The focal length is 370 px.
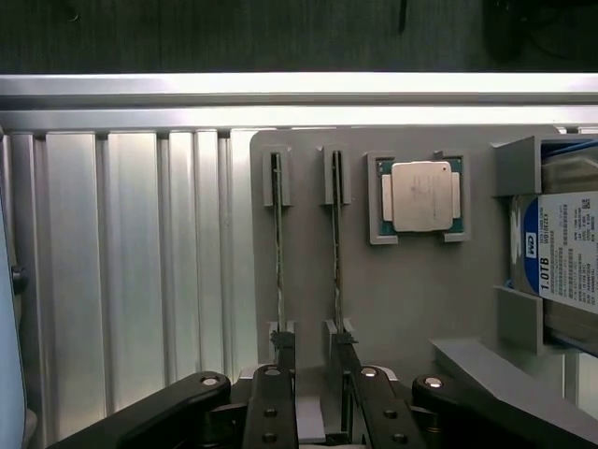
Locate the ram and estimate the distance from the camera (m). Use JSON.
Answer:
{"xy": [337, 243], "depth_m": 0.222}

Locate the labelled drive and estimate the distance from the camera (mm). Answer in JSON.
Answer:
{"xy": [570, 248], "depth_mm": 189}

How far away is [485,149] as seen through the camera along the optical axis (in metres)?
0.243

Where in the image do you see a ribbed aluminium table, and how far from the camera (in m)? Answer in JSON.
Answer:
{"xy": [131, 262], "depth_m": 0.247}

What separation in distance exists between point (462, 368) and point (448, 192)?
0.103 meters

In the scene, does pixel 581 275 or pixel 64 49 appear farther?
pixel 64 49

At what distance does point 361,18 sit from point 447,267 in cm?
108.1

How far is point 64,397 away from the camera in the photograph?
0.246 metres

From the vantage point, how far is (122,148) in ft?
0.799

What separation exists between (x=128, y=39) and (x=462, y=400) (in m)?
1.250

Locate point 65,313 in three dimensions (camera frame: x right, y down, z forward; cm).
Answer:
(-15.6, 5.7, 24.5)

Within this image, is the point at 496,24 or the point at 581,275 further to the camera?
the point at 496,24

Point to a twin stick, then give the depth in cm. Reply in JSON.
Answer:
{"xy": [277, 243], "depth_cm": 21.8}

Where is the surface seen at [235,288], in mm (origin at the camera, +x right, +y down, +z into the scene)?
(-42, 40, 249)

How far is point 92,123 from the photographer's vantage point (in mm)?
241

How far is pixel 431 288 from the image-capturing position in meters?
0.243

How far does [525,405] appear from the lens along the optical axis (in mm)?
162

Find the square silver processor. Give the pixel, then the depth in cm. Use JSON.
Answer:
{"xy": [422, 195], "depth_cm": 22.7}

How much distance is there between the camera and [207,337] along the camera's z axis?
0.250 m

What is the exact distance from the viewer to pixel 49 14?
1045 millimetres

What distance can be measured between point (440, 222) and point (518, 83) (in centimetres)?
11.6

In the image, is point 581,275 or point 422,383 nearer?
point 422,383

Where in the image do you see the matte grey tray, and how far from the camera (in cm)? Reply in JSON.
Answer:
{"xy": [420, 290], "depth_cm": 24.2}
